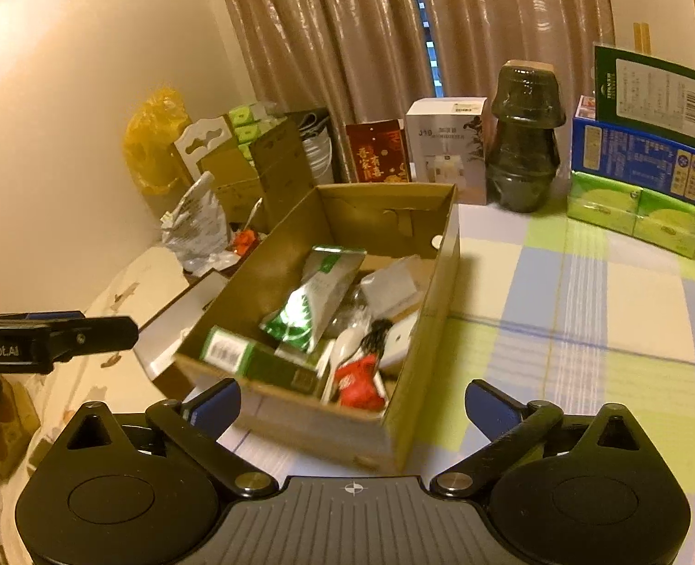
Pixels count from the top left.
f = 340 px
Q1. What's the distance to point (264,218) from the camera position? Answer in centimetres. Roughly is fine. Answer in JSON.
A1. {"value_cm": 127}

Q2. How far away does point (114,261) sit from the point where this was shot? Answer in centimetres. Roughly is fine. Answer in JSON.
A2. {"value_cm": 139}

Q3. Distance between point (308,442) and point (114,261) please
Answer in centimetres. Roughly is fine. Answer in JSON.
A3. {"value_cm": 157}

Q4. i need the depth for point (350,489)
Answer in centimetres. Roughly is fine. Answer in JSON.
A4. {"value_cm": 5}

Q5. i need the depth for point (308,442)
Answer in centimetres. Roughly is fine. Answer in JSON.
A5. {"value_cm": 29}

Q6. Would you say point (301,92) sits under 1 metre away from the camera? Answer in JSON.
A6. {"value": false}

